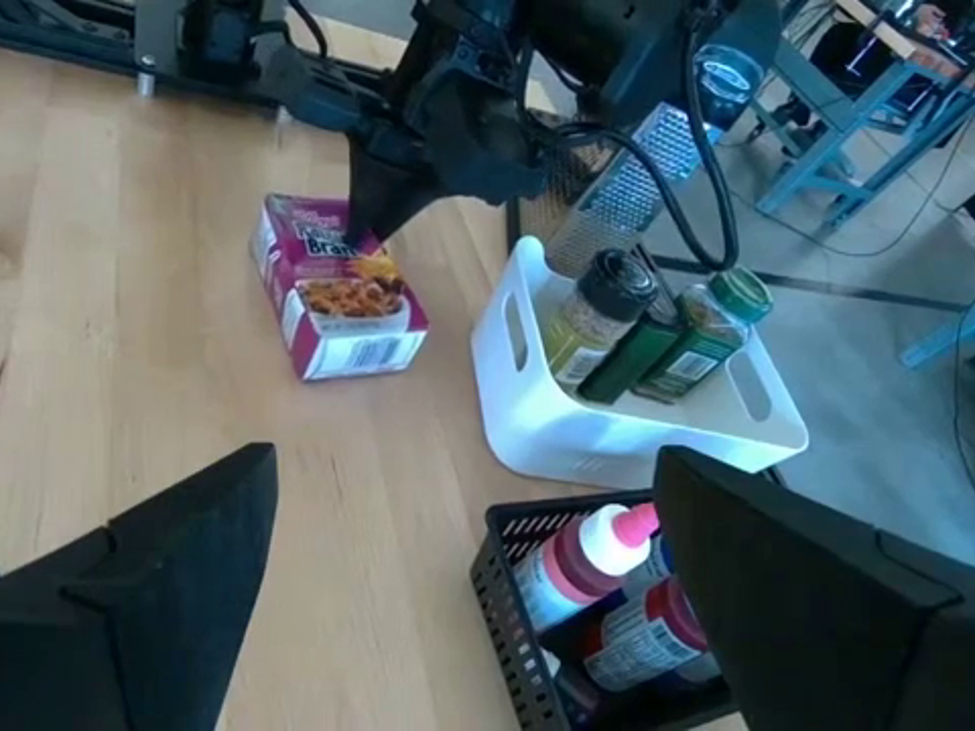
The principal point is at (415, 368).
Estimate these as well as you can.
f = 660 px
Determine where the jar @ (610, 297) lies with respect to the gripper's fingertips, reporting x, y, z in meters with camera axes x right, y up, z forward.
(0.106, 0.056, 0.278)
